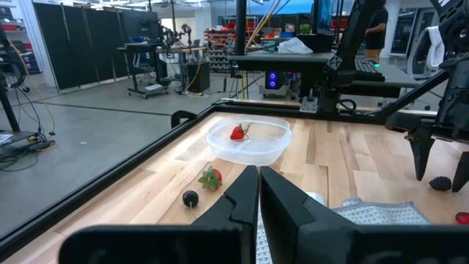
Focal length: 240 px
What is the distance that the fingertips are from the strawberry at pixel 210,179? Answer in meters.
About 0.30 m from the strawberry at pixel 210,179.
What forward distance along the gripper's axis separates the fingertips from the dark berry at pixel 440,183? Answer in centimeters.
I'd say 24 cm.
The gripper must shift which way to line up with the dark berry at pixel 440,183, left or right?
Right.
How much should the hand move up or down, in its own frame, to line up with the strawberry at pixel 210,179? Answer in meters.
You'd move 0.15 m down.
